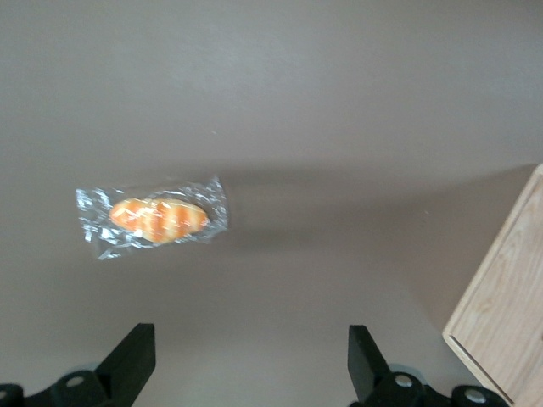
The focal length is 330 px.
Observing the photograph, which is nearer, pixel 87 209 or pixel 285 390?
pixel 87 209

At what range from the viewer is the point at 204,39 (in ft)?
1.395

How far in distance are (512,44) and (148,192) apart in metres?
0.554

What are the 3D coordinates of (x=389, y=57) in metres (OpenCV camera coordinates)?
(0.158, -0.208, 0.451)

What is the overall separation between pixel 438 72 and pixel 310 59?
184mm

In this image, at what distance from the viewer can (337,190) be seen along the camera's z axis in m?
0.499

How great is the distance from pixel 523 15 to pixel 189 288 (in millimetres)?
622

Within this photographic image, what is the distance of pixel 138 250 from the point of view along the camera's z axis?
1.616ft

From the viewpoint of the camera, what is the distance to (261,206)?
49.6 cm

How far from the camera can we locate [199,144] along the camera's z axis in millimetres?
462

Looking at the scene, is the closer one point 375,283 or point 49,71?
point 49,71

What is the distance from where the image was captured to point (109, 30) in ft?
1.354

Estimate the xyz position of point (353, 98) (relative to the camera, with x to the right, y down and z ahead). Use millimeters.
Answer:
(112, -154, 463)

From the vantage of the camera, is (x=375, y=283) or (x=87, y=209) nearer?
(x=87, y=209)

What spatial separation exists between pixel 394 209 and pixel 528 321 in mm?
232

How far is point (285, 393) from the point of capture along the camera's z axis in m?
0.606

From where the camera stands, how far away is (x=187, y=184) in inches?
18.56

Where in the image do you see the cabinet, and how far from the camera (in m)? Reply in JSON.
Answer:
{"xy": [506, 314], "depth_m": 0.484}
